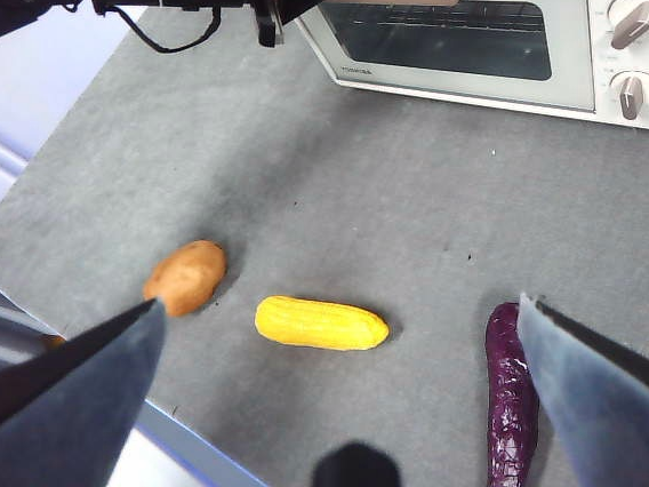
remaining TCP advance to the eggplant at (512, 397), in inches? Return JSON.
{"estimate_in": 7.3}
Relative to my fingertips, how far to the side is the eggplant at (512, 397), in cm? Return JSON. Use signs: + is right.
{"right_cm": 11.8}
